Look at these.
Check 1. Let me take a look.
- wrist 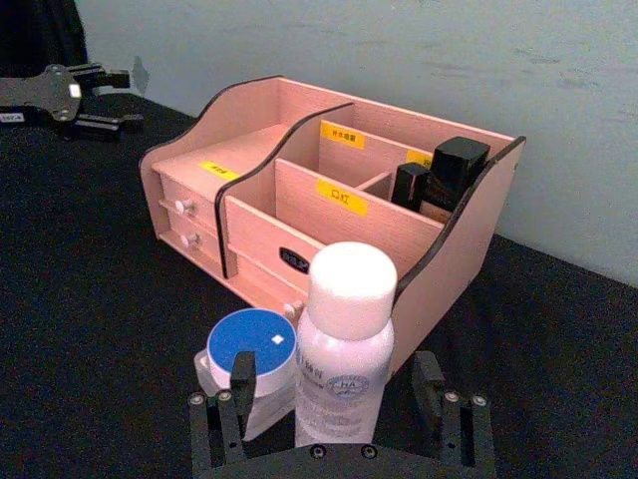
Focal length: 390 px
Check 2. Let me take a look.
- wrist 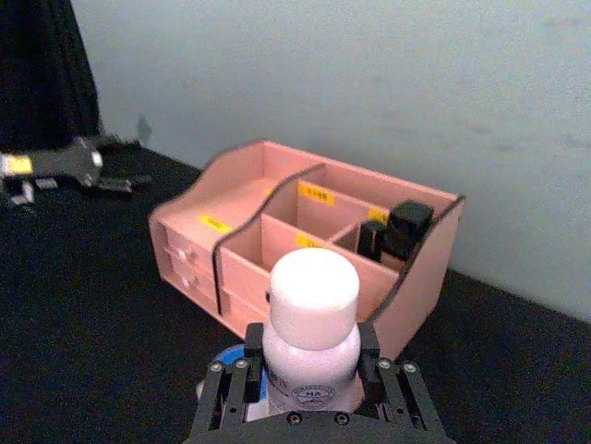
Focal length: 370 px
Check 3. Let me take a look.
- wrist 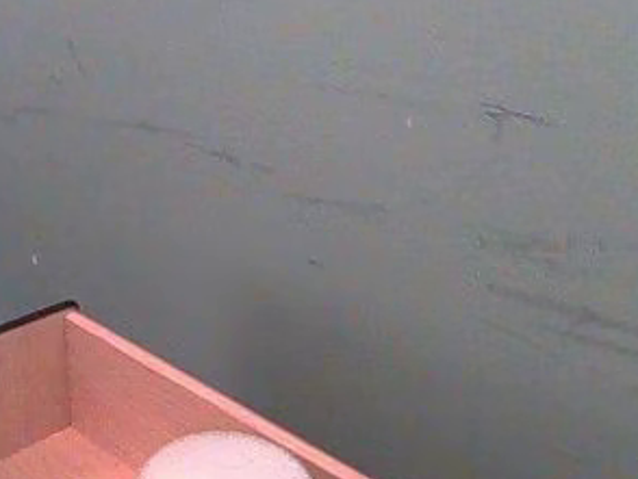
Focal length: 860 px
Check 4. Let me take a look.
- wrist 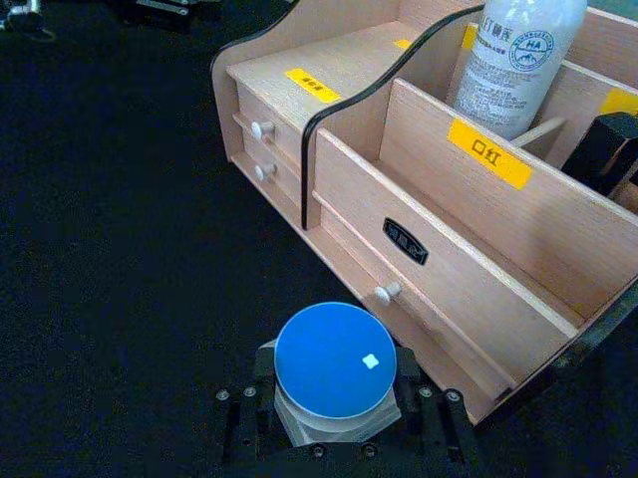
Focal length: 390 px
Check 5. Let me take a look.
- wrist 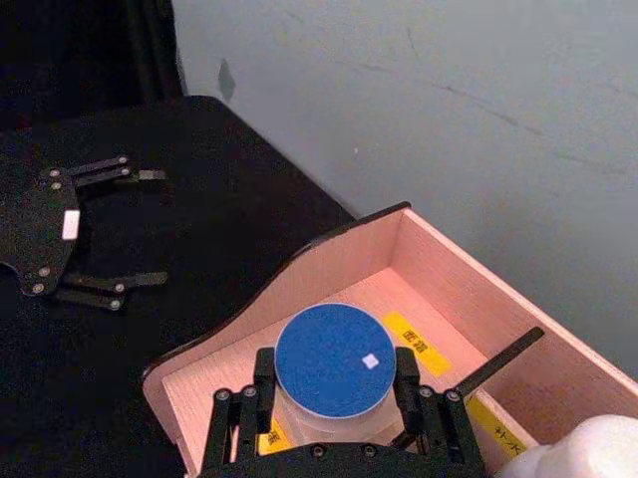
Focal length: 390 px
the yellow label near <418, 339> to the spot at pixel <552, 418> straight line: 8.1 cm
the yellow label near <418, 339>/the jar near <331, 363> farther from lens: The yellow label
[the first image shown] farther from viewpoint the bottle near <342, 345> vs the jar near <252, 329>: The jar
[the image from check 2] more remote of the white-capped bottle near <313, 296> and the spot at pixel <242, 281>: The spot at pixel <242, 281>
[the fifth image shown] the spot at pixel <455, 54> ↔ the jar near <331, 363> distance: 25.0 cm
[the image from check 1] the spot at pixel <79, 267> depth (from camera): 37.4 cm
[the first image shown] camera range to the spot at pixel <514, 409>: 26.7 cm
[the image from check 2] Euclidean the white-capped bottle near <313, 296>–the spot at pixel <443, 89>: 38.2 cm
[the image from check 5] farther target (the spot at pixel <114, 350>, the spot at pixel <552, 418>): The spot at pixel <114, 350>
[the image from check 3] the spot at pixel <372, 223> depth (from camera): 34.1 cm
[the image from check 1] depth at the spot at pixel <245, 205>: 30.3 cm
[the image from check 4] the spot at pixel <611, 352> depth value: 23.5 cm
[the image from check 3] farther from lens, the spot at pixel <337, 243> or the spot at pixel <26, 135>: The spot at pixel <26, 135>
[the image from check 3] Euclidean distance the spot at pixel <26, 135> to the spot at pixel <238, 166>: 15.7 cm
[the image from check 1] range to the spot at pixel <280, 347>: 23.4 cm
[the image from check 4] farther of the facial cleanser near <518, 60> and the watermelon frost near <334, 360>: The facial cleanser
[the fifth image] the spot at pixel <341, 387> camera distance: 14.8 cm
